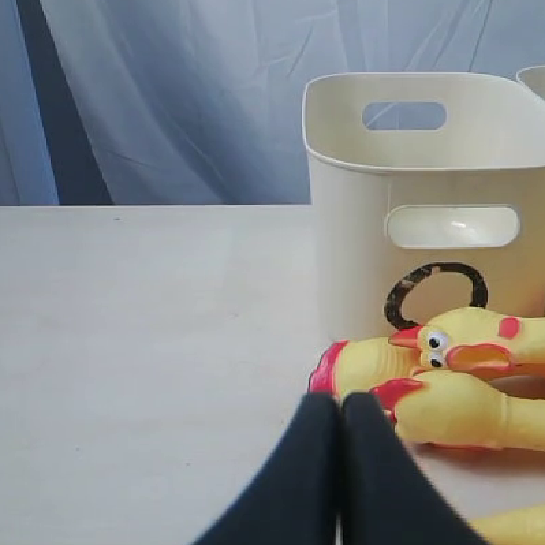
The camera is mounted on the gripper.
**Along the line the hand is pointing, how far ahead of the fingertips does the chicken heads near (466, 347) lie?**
about 0.216 m

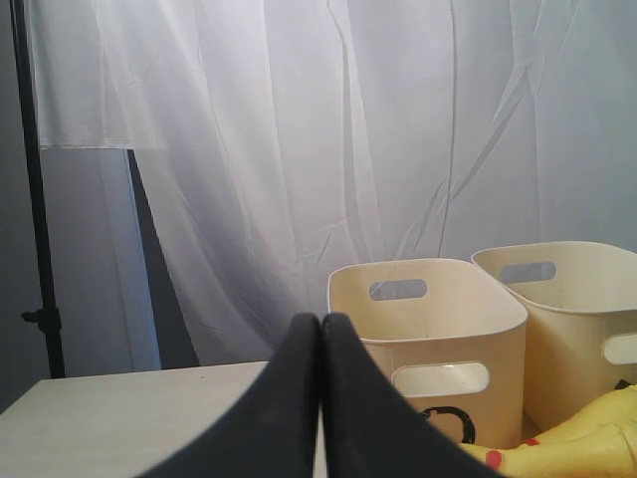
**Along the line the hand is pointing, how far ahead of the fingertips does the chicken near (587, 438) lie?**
about 0.193 m

